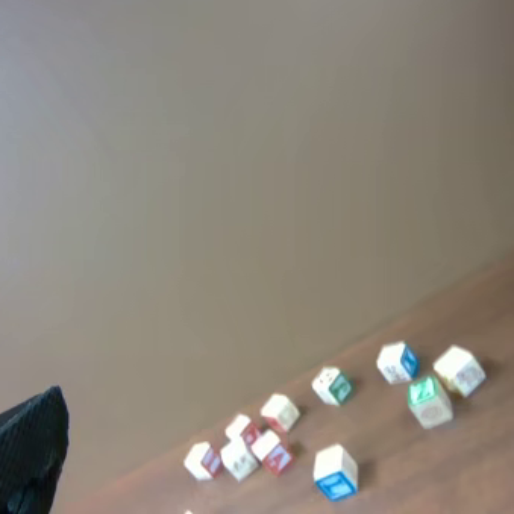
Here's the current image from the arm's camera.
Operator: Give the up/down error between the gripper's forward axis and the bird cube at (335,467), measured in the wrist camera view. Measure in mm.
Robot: 305 mm down
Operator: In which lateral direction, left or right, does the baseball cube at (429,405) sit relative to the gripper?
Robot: Right
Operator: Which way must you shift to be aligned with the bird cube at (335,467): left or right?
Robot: Right
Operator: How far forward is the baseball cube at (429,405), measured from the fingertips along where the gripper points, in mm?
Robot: 278 mm
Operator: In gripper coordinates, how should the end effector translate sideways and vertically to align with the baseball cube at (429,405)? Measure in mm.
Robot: 112 mm right / 257 mm down
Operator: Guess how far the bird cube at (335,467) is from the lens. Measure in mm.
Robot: 448 mm
